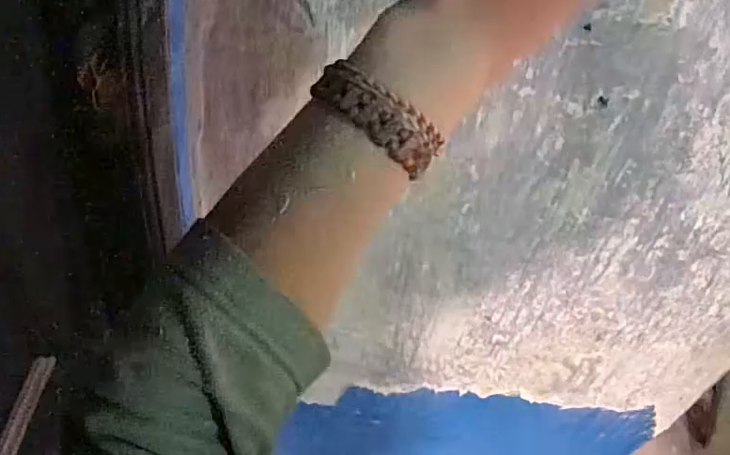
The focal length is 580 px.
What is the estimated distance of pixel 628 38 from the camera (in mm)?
337

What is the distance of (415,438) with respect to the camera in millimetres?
753

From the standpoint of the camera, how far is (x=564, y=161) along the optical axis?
0.414 meters

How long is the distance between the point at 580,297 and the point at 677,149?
181mm

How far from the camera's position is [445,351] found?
59.8cm

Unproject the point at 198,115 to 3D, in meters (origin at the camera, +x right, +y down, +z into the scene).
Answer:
(-0.126, -0.084, 0.419)

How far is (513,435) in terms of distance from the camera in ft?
2.320

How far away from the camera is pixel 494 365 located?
0.602 m

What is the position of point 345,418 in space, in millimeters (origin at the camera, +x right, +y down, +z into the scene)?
(-29, 250, 732)

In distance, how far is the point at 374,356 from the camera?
0.613 metres

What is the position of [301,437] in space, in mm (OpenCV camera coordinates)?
(-96, 302, 798)

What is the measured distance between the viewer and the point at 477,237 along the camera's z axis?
0.476 metres

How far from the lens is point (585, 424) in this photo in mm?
676
